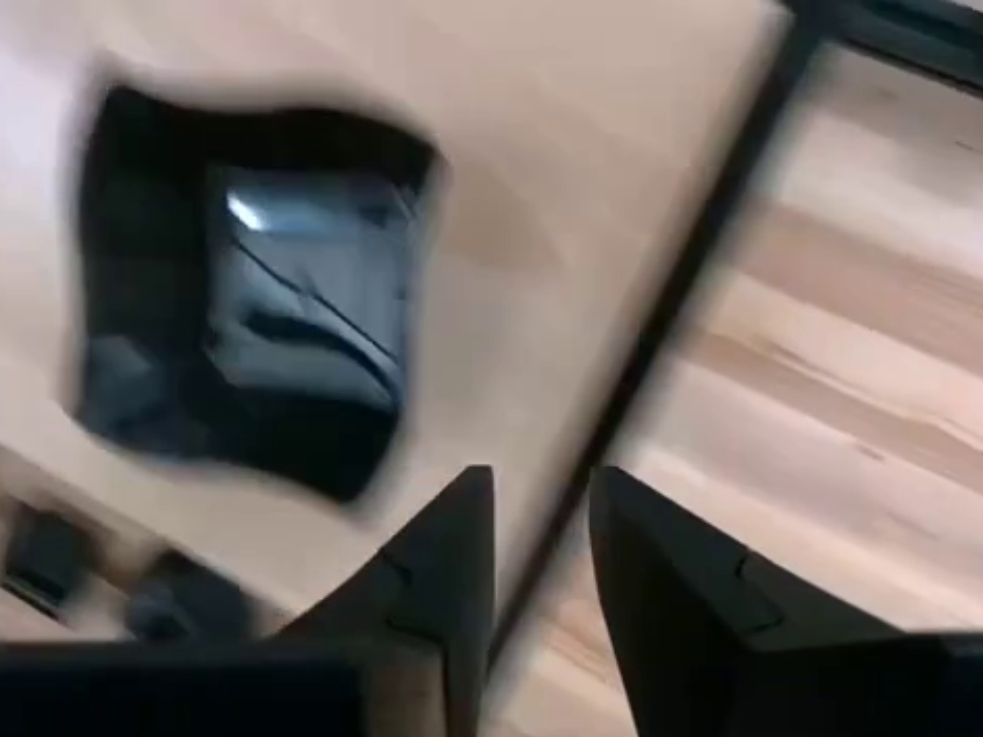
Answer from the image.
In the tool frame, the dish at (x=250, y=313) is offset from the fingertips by seven centimetres left, one centimetre up and six centimetres forward.
